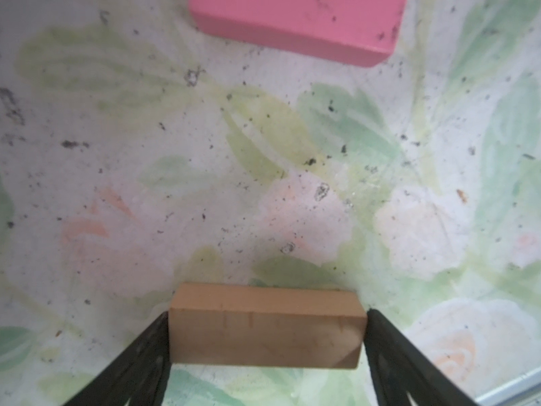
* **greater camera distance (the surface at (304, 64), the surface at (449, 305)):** the surface at (449, 305)
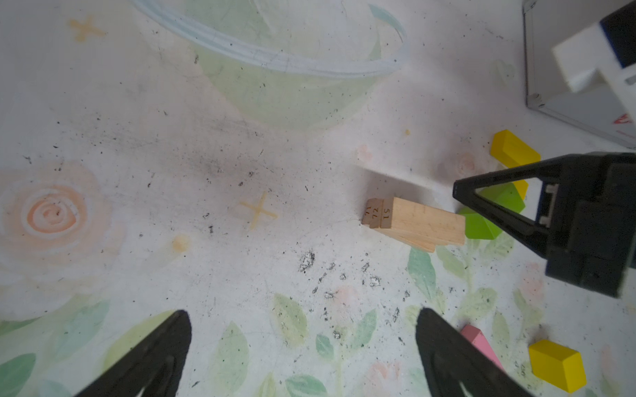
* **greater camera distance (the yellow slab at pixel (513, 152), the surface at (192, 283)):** the yellow slab at pixel (513, 152)
